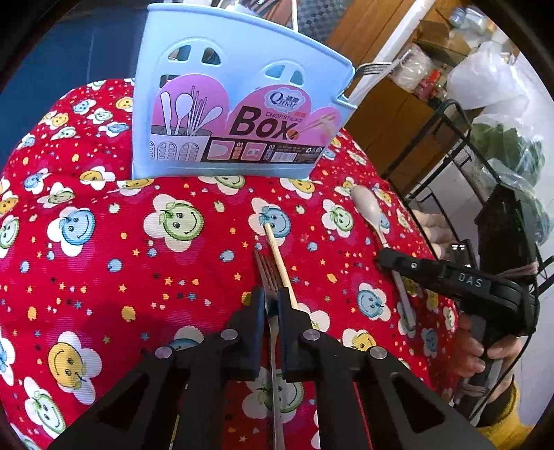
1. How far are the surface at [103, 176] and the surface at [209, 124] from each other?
approx. 4.3 inches
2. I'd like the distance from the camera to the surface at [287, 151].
approx. 7.1 inches
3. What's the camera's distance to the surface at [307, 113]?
approx. 5.9 inches
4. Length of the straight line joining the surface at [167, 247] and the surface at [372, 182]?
approx. 12.0 inches
